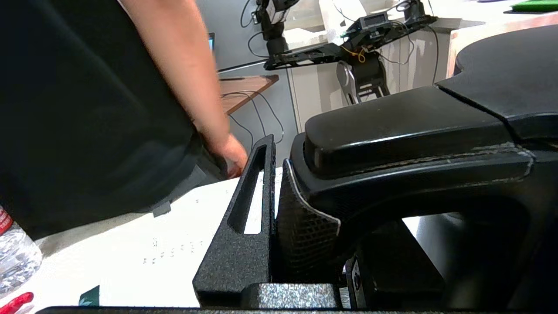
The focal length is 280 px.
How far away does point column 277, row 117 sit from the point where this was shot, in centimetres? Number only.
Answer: 159.3
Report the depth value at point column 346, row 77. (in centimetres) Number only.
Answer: 125.1
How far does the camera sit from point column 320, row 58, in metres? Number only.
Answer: 1.220
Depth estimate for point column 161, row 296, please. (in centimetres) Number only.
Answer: 26.3
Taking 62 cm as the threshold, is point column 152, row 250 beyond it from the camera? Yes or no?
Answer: No.
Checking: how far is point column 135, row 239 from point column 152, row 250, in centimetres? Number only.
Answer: 3.8
